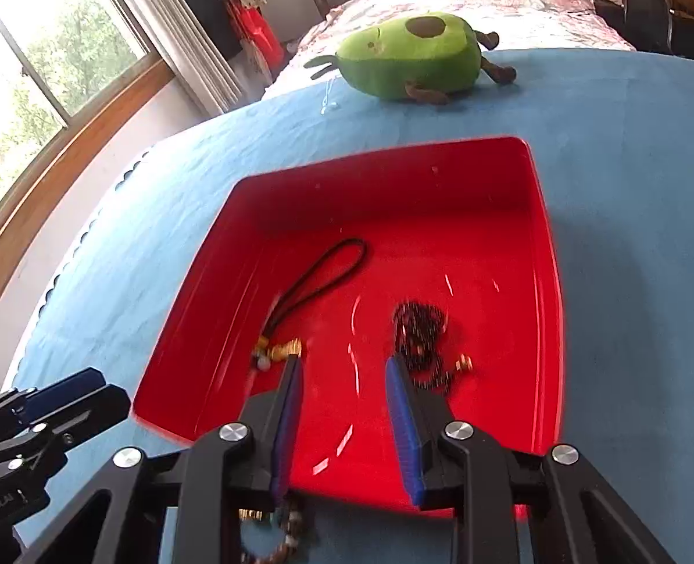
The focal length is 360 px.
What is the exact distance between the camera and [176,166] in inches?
23.23

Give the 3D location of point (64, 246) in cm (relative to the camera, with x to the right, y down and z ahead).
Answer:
(-116.0, -13.6, 112.4)

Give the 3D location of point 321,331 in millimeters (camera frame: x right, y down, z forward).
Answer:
(-20, 37, 269)

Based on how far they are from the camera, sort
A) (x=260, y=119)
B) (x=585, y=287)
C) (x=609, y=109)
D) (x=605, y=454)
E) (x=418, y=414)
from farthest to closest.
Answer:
(x=260, y=119) → (x=609, y=109) → (x=585, y=287) → (x=605, y=454) → (x=418, y=414)

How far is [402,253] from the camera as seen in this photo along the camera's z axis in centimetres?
28.4

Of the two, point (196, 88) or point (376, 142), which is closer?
point (376, 142)

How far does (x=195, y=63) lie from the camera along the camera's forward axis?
152.7cm

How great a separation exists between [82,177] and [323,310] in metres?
1.514

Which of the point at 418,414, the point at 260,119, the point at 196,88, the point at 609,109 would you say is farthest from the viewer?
the point at 196,88

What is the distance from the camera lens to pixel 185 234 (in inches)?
16.80

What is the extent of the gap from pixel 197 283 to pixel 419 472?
0.800ft

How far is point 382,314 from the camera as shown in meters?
0.258

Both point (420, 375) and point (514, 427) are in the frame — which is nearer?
point (514, 427)

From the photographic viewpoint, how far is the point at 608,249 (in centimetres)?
21.2

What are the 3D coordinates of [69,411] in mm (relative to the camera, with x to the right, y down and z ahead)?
(-123, 59, 116)

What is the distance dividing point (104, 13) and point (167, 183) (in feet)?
5.687

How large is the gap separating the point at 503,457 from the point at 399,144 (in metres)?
0.351

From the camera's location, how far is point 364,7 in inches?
68.85

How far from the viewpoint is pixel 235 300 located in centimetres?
30.8

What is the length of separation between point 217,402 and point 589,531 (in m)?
0.272

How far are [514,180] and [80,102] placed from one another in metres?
1.854

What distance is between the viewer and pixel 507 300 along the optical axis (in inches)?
8.94

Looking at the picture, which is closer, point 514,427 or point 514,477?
point 514,477
